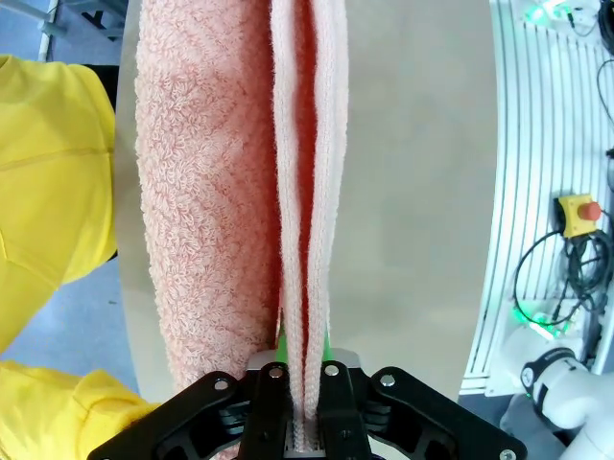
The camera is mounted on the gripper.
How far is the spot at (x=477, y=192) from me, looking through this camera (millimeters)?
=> 472 millimeters.
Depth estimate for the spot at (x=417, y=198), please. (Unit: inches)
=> 18.9 inches.
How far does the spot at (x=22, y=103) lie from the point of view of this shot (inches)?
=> 11.8 inches.
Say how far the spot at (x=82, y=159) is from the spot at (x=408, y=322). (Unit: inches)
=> 21.7 inches.
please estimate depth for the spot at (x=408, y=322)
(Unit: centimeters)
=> 51.7 centimeters.
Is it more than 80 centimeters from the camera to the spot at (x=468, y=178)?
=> No.
